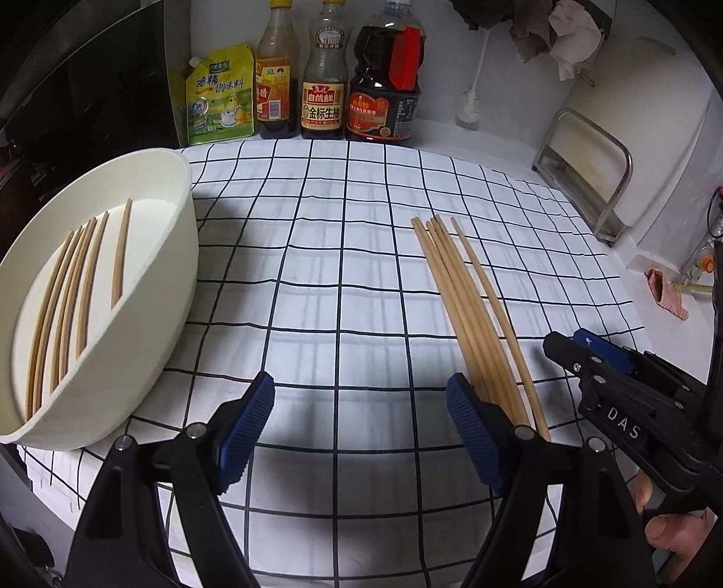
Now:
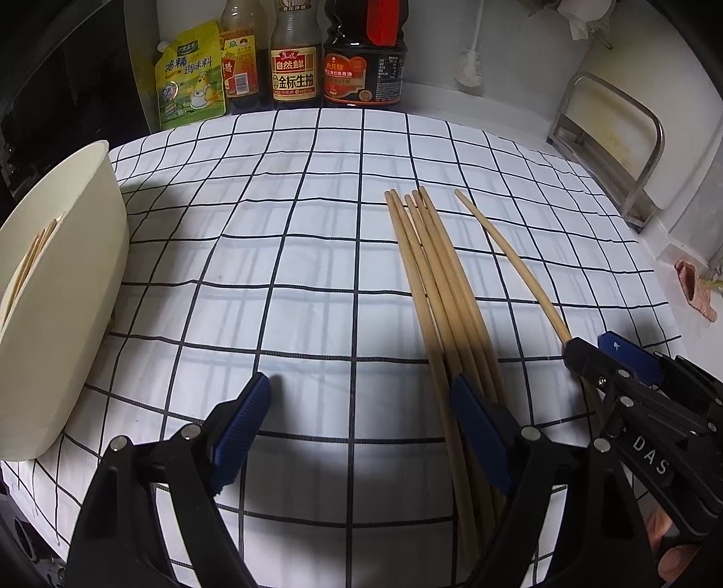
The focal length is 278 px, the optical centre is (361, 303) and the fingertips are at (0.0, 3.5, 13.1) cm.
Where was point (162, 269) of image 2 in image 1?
[235, 270]
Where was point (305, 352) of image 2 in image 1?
[373, 332]
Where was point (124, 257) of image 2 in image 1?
[198, 257]
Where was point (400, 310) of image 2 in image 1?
[433, 305]
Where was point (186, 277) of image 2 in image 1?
[263, 277]
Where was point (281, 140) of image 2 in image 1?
[318, 168]
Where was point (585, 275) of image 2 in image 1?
[560, 281]
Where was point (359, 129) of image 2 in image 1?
[382, 162]
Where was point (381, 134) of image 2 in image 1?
[400, 168]
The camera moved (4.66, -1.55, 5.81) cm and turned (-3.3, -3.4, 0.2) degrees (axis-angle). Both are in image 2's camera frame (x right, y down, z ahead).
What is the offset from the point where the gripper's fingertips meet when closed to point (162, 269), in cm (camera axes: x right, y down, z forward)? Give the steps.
Match in image 1: (235, 270)
Lens distortion: too large to triangulate
Depth by eye ~ 15.3 cm
Right of the camera ~ -13.6 cm
Down from the camera ~ -2.3 cm
Offset = (right, down, depth) - fingertips = (-13.6, -2.3, 15.3) - (0.0, 3.5, 13.1) = (-13.6, -5.8, 2.2) cm
Between the fingers? no
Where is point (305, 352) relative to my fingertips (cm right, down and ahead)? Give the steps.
Match in image 1: (373, 332)
Lens distortion: small
Corrected for the turn = (373, 332) rotated by (3.3, 3.4, -0.2) degrees = (390, 316)
Disparity in x = 390 - 305 = 85 px
Pixels from centre = 390 - 361 = 29 px
Depth = (focal length * move right - pixels from centre * move ahead) / disparity = (278 * 4.66 - 29 * 5.81) / 85 = (1295.48 - 168.49) / 85 = 1126.99 / 85 = 13.3 cm
Right of the camera = (x - centre x) * depth / focal length = (305 - 361) * 13.3 / 278 = -2.7 cm
Down from the camera = (y - centre y) * depth / focal length = (352 - 303) * 13.3 / 278 = 2.3 cm
Offset = (right, down, depth) - fingertips = (-2.7, 2.3, 13.3) - (0.0, 3.5, 13.1) = (-2.7, -1.2, 0.2) cm
Between the fingers? maybe
